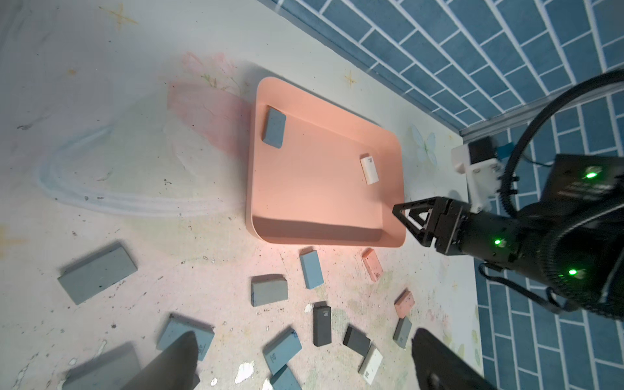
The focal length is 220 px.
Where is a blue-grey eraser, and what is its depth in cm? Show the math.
Position in the image: (274, 127)
Endpoints: (271, 146), (277, 110)
Size in the image = √((277 - 271)² + (146 - 110)²) = 36 px
True size ≈ 5.0 cm
Distance = focal length · true size / size in the image = 220 · 5.0 / 36 = 30.6 cm
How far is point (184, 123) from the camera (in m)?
0.240
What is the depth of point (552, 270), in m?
0.193
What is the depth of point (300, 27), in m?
0.368
